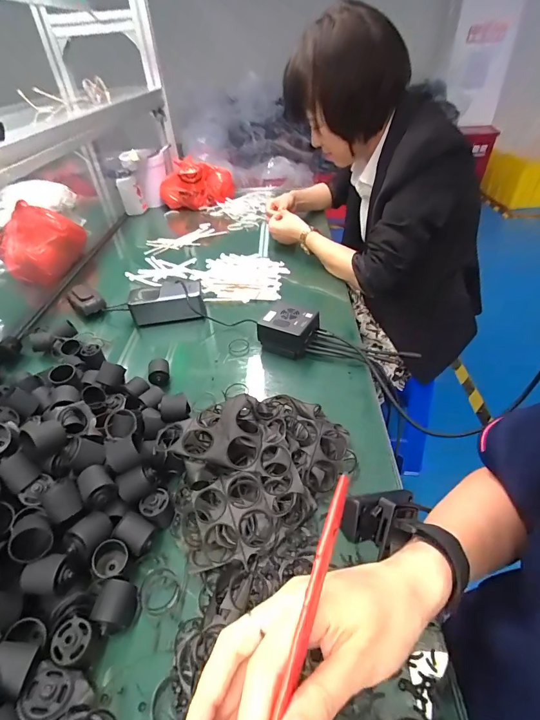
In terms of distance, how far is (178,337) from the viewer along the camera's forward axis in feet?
2.221

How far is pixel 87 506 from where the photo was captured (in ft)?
1.111

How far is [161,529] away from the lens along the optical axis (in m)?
0.375

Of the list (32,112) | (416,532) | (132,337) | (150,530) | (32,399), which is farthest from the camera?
(32,112)

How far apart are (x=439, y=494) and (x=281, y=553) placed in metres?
1.027

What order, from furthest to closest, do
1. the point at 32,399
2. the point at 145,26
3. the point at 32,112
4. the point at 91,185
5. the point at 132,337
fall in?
1. the point at 91,185
2. the point at 145,26
3. the point at 32,112
4. the point at 132,337
5. the point at 32,399

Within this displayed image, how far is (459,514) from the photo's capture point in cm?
30.7

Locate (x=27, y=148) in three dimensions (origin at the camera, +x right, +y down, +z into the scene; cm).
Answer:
(-31.7, -27.7, 47.3)

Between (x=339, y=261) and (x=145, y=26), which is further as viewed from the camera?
(x=145, y=26)

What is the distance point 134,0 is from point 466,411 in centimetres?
163.4

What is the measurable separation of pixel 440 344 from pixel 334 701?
3.190 feet

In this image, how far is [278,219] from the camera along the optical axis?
0.837 m

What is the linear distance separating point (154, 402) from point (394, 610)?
0.362 m

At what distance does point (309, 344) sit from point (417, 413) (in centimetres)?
98.3

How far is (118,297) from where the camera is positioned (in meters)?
1.391

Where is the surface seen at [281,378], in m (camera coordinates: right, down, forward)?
(0.017, 0.027, 0.532)

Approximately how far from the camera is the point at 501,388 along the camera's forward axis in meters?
2.209

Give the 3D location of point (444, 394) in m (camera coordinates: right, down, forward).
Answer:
(0.690, 0.136, 1.427)

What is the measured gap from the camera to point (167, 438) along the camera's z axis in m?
0.426

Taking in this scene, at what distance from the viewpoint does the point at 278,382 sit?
0.523 meters

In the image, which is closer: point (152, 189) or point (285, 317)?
point (285, 317)

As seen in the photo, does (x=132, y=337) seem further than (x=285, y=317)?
Yes

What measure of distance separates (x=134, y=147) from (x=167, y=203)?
0.663 ft
